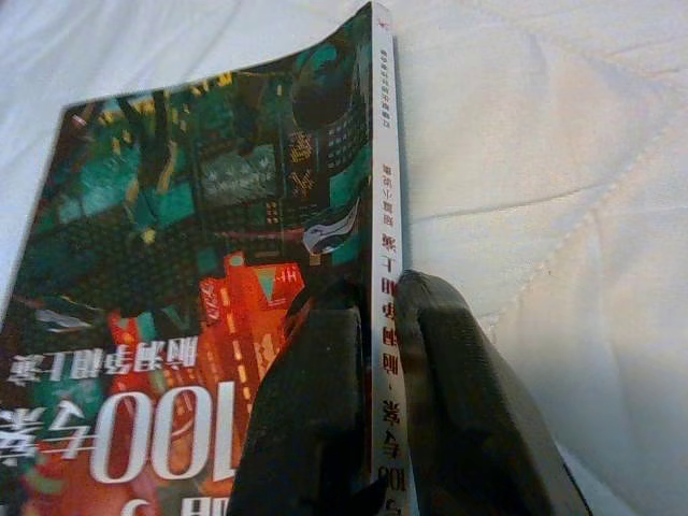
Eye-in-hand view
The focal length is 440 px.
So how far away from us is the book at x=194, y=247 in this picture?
0.148 m
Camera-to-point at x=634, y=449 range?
0.087 m
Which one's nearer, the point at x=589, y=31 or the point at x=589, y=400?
the point at x=589, y=400
